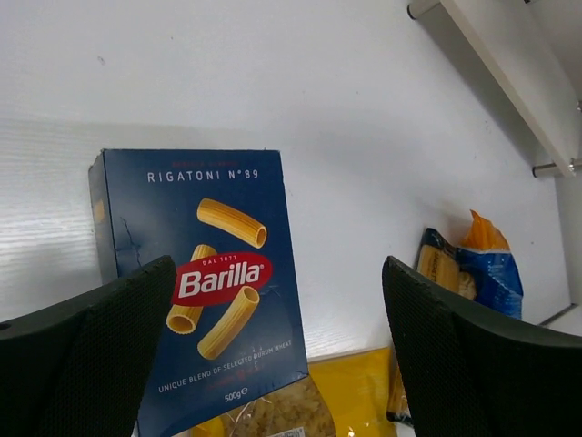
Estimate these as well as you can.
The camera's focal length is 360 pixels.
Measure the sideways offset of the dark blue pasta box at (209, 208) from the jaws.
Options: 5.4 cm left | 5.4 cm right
5.4 cm left
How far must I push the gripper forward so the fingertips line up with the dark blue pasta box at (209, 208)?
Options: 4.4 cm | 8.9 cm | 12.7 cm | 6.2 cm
8.9 cm
